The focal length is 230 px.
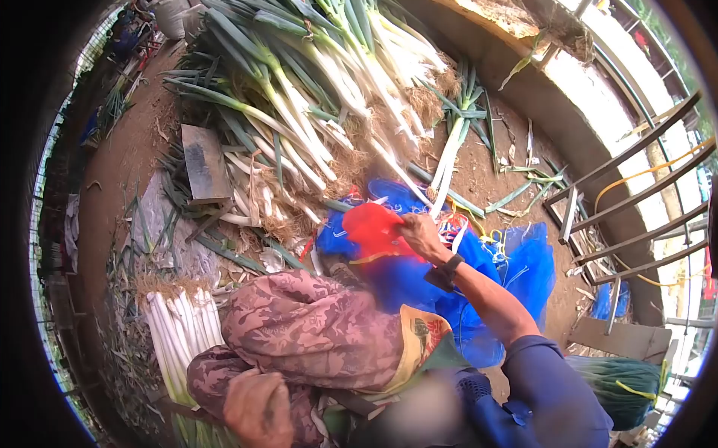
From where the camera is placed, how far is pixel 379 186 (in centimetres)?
73.2

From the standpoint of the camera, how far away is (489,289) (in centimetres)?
36.1

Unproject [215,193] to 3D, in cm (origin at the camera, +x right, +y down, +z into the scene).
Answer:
(-46.2, -9.9, 63.7)

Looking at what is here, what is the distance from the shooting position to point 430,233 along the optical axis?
0.477 meters

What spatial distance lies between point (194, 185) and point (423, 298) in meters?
0.773

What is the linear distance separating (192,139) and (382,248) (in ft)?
2.381

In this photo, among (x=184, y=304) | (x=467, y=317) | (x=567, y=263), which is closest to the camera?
(x=184, y=304)

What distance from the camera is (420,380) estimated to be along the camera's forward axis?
32.6cm

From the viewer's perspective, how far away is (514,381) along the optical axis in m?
0.200

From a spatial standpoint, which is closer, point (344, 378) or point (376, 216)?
point (344, 378)

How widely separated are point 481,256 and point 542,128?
0.702 meters

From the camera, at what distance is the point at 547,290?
608 millimetres

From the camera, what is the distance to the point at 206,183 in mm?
605

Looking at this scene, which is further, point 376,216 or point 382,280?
point 382,280

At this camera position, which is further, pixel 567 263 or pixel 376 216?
pixel 567 263

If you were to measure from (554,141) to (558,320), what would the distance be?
0.817 meters

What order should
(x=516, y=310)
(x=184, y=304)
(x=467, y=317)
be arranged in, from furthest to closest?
(x=467, y=317) > (x=184, y=304) > (x=516, y=310)

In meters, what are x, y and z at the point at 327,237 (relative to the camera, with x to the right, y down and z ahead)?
(-0.100, 0.040, 0.715)

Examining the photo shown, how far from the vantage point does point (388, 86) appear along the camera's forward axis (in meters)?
0.578

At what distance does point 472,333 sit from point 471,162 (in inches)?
24.04

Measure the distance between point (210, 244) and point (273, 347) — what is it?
729 mm

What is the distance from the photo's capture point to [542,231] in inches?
27.52

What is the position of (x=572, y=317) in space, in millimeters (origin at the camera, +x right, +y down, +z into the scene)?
(997, 445, 667)
